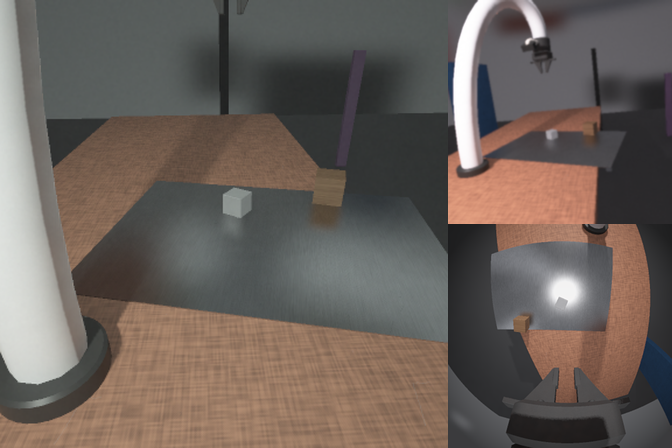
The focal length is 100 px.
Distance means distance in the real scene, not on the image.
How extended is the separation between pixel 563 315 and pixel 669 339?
231.3cm

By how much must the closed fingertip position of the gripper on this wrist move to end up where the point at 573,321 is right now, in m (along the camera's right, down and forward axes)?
(0.039, -0.091, 0.248)

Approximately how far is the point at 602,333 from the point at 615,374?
281 mm

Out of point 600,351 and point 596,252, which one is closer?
point 596,252

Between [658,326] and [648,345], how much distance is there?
1.851 feet

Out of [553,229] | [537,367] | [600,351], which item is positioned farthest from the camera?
[537,367]

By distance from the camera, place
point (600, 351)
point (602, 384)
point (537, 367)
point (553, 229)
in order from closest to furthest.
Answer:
point (553, 229), point (600, 351), point (537, 367), point (602, 384)

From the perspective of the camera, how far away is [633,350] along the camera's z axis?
406 mm

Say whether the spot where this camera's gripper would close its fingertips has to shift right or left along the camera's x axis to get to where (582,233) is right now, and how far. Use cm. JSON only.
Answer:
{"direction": "right", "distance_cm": 6.2}

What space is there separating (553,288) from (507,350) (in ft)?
4.716

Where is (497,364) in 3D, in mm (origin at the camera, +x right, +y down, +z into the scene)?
(-1167, 520, 1617)

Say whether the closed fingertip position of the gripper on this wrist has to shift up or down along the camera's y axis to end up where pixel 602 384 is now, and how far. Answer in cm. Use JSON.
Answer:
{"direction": "down", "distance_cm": 25.0}

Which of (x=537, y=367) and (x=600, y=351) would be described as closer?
(x=600, y=351)

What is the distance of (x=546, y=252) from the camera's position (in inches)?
10.03

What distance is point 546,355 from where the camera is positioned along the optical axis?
1.435 feet

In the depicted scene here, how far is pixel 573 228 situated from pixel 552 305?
0.295 meters

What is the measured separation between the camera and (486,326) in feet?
4.200

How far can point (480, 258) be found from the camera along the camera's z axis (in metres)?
0.817

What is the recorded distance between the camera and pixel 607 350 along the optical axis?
41.2 centimetres

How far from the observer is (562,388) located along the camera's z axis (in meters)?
0.547

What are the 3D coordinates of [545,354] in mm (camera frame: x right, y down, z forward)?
(-62, 82, 436)

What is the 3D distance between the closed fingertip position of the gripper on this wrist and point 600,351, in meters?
0.349

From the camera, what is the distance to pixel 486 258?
831 mm

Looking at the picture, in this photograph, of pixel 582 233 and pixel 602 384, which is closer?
pixel 582 233

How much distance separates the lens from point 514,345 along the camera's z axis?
1.393 meters

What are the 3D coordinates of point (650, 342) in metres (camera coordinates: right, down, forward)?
(1.135, 0.085, 0.933)

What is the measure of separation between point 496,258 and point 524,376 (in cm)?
180.7
